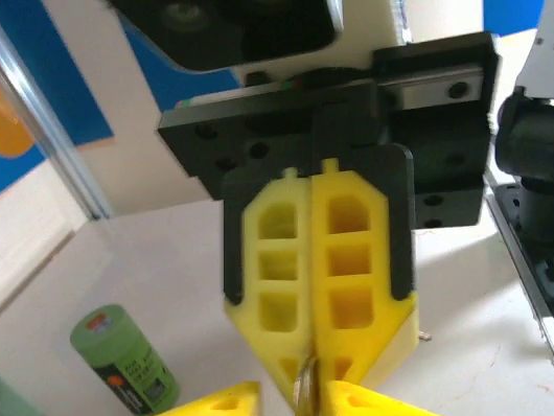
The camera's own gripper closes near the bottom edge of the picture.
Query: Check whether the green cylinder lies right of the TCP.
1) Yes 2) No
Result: 2) No
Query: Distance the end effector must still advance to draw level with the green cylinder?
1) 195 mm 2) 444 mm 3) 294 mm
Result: 1) 195 mm
